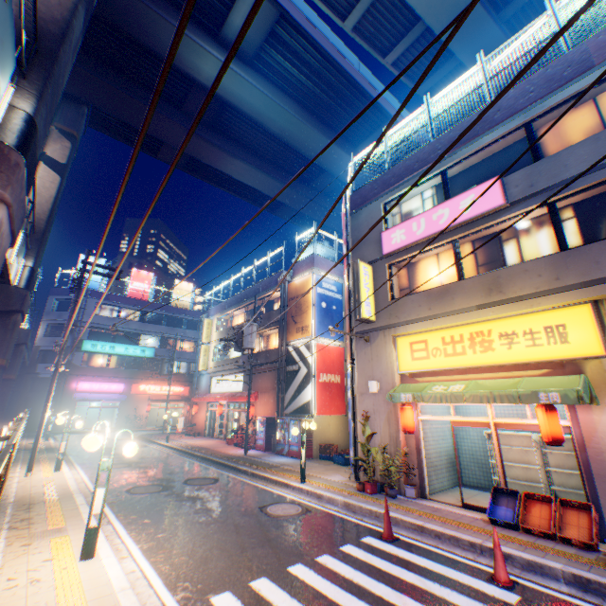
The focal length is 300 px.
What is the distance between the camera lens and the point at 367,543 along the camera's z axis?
6914mm

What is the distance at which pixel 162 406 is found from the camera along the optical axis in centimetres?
3884

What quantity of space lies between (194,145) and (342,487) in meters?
28.0

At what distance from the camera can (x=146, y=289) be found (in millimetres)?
42312

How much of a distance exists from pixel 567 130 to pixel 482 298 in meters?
5.65

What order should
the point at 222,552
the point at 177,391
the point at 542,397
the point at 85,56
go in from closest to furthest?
1. the point at 222,552
2. the point at 542,397
3. the point at 85,56
4. the point at 177,391

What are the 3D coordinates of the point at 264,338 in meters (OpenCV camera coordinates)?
(-3.22, 2.98, 25.47)

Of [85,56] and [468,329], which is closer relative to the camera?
[468,329]

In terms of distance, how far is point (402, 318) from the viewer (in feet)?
37.4

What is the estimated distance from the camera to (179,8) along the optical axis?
734 inches

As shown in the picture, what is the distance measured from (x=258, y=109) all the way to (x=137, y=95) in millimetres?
9051

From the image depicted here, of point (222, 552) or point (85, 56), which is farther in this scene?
point (85, 56)

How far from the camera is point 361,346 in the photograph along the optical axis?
12.6 metres

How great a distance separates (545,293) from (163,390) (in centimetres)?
4112

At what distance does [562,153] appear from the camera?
28.1 feet

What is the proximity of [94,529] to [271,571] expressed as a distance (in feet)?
11.3

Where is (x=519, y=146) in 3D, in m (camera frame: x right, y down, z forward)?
(7.26, -5.26, 10.16)

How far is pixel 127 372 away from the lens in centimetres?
3688

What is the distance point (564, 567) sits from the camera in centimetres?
557

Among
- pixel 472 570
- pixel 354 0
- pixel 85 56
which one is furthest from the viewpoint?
pixel 85 56

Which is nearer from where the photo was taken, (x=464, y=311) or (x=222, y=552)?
(x=222, y=552)

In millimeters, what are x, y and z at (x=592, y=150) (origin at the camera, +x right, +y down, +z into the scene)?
(7712, -4077, 8078)

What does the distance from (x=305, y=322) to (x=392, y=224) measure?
874 cm
